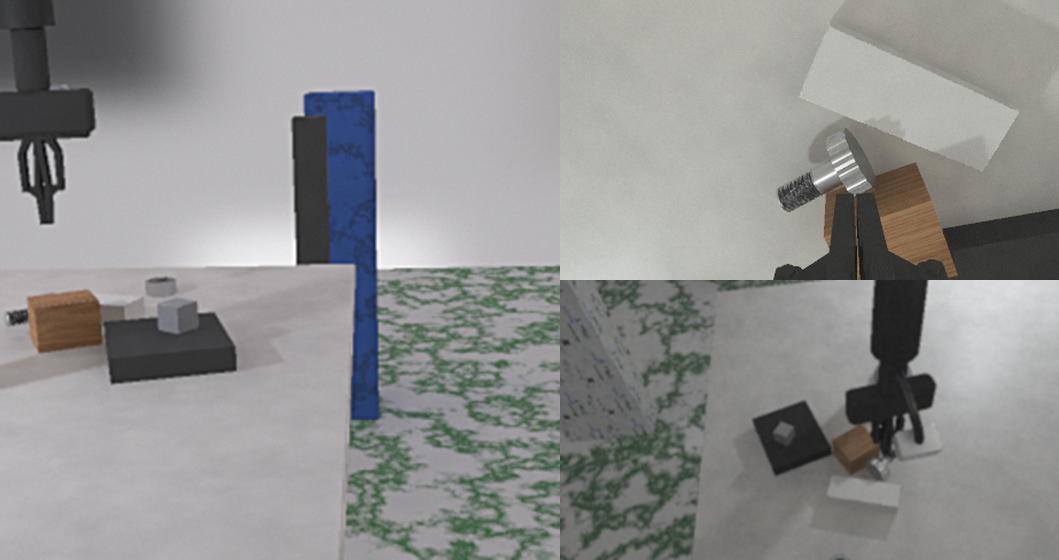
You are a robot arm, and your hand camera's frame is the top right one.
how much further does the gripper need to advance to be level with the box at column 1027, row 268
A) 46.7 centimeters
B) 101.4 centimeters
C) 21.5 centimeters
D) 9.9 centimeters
D)
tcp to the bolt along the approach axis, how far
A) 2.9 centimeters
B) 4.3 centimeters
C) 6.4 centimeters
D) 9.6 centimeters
D)
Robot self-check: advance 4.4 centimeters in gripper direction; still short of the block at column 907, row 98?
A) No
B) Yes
B)
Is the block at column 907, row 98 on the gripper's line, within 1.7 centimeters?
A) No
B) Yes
A)
